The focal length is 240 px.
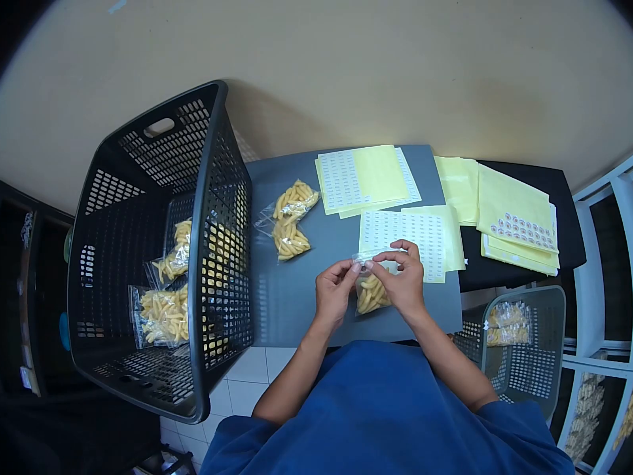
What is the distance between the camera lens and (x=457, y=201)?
1.954ft

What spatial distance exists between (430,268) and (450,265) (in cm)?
5.5

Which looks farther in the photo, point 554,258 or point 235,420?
point 554,258

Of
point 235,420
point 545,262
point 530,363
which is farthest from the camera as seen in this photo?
point 530,363

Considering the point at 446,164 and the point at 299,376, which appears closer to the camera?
the point at 299,376

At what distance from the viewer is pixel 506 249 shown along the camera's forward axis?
528 mm

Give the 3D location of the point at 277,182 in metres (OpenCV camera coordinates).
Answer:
(-0.106, -0.146, 0.634)

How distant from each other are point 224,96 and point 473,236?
0.67 m

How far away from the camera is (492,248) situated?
538mm

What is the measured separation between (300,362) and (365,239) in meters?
0.30

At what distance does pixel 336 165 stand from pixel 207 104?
13.82 inches

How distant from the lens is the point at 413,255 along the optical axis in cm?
41.5

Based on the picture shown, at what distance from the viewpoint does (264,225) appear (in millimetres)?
573

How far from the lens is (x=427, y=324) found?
13.60 inches

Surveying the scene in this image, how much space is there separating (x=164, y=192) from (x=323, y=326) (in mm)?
605

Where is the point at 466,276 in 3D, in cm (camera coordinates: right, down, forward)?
(39.5, 9.8, 55.0)

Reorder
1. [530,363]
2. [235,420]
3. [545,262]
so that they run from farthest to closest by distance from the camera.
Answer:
[530,363], [545,262], [235,420]

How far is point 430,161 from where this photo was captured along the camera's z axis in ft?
1.87

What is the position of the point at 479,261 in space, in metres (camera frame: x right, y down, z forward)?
(0.440, 0.060, 0.551)

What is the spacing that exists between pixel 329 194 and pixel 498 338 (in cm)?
88.5

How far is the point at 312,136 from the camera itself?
0.57m

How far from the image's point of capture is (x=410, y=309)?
1.169 feet
